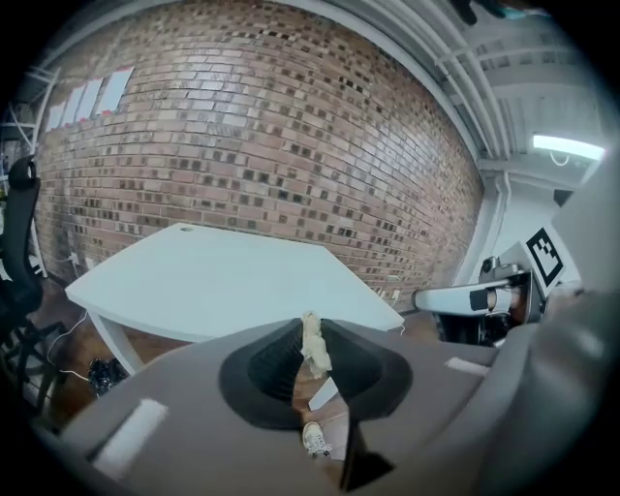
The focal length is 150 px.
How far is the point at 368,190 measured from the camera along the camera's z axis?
84.4 cm

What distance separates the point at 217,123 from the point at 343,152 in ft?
2.16

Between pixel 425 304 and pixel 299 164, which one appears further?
pixel 299 164

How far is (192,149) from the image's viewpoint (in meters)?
0.49

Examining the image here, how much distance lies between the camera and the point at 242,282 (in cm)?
33.9

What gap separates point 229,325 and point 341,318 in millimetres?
230

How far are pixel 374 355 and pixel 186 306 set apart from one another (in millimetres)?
308

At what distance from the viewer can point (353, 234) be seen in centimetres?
91.6

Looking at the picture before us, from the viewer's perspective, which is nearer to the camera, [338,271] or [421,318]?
[338,271]

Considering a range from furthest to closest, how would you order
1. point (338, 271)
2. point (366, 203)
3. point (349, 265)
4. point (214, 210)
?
point (349, 265)
point (366, 203)
point (214, 210)
point (338, 271)

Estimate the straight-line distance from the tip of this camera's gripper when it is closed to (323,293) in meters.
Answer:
0.29

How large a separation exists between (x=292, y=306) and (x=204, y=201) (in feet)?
2.13

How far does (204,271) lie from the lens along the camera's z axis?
0.33m

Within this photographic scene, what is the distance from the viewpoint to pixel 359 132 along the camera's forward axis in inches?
27.50

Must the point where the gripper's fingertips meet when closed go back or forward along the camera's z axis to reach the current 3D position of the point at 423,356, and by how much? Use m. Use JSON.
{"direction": "back", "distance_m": 0.063}

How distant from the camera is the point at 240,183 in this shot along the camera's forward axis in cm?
62.4

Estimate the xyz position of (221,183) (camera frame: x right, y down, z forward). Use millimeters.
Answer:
(-420, -304, 594)

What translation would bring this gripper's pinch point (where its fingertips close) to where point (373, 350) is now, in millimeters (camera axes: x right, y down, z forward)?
(24, -2, -49)

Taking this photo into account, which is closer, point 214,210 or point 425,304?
point 425,304

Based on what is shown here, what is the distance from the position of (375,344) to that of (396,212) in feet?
3.73

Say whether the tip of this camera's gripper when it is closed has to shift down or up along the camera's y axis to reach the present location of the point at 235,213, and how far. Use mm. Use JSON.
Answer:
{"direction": "up", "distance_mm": 222}

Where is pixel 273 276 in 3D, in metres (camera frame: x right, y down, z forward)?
(-0.105, 0.082, 0.406)

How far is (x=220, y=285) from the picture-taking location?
30.1 cm

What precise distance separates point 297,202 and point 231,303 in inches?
23.63

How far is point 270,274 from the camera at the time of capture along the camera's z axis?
41.1 centimetres

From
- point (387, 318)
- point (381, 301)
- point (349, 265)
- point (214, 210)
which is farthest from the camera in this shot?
point (349, 265)

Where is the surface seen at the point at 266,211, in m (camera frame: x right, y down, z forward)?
(-0.220, -0.183, 0.709)
